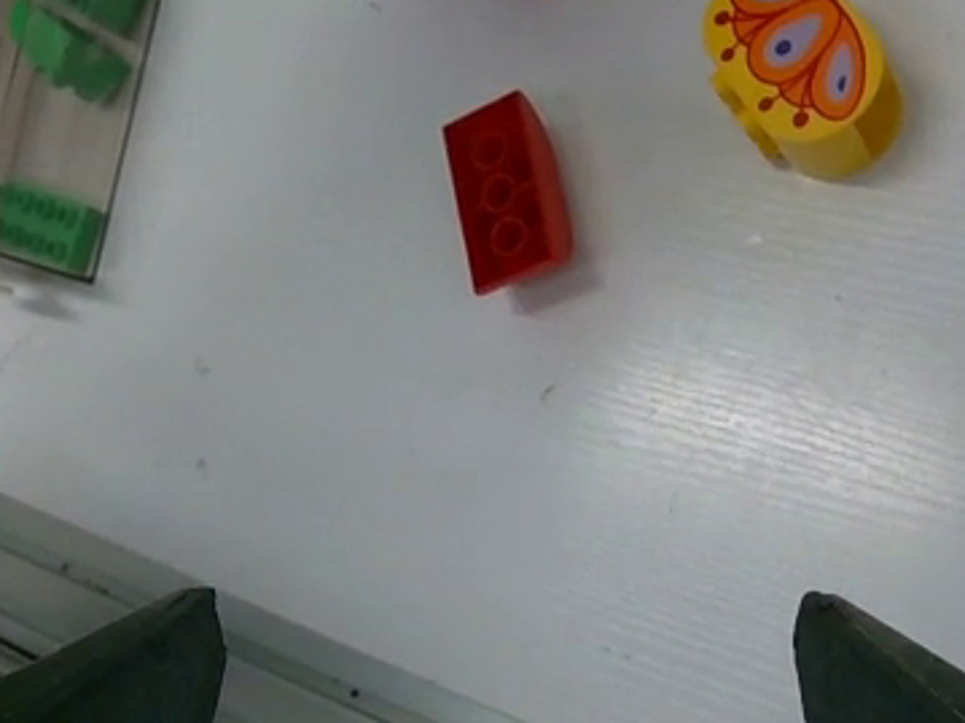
[INFO] L/R of the green lego at <52, 229> w.r.t. gripper: left
[INFO] the yellow lego at <805, 81> horizontal side vs hand: right
[INFO] fingers to the green lego at <52, 229> forward along the tool axis: 31 centimeters
[INFO] end effector tip to the red lego at <512, 208> distance: 23 centimeters
